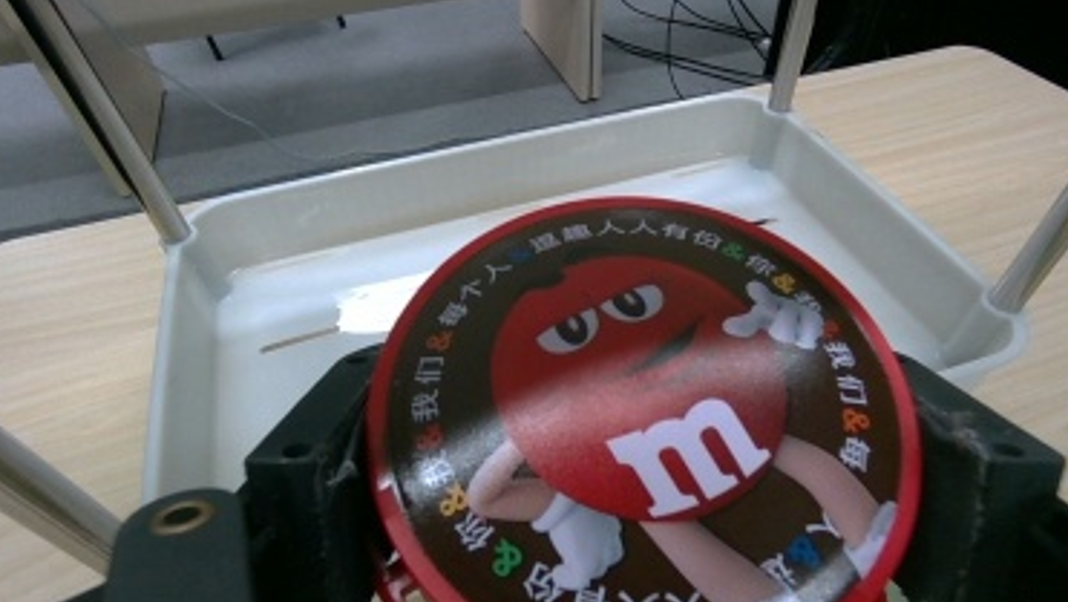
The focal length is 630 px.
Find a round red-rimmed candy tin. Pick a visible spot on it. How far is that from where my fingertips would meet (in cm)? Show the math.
Where the fingertips would meet: at (620, 375), depth ≈ 11.4 cm
Round red-rimmed candy tin: at (646, 442), depth ≈ 7.4 cm
Forward = object depth − fingertip depth = 7.4 − 11.4 = -4.0 cm
Right of the fingertips ≈ 0.0 cm
Down from the fingertips ≈ 0.5 cm
Straight-line distance = √(forward² + right² + down²) = √((-4.0)² + 0.0² + 0.5²) = 4.0 cm
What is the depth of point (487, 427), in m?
0.08
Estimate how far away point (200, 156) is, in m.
1.61
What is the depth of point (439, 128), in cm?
170.4
